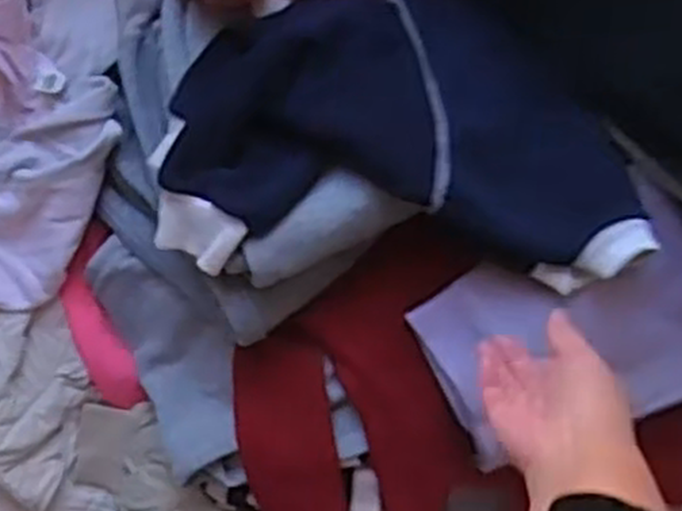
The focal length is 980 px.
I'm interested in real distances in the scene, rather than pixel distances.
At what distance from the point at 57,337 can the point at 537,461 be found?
20.59 inches

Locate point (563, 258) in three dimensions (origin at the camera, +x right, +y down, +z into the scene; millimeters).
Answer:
(157, 2, 749)

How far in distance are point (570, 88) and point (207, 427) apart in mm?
399

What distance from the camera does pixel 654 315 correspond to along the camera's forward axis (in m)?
0.788

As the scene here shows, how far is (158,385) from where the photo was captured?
2.840 ft

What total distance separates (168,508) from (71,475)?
11.3 centimetres

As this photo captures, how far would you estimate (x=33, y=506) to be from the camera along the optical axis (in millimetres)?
906

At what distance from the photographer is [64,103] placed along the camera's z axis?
2.764 feet

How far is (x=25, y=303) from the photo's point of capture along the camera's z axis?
0.886 meters

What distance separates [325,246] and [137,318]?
22.1cm

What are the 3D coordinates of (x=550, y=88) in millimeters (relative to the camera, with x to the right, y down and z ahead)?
(153, -128, 772)

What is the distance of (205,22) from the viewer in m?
0.815

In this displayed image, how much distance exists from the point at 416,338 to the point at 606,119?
21.6 cm

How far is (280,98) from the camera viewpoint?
2.411 ft

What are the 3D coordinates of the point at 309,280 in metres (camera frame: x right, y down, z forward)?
(-0.028, 0.019, 0.765)

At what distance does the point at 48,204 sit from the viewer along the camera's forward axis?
0.851 meters

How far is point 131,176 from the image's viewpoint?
0.845m
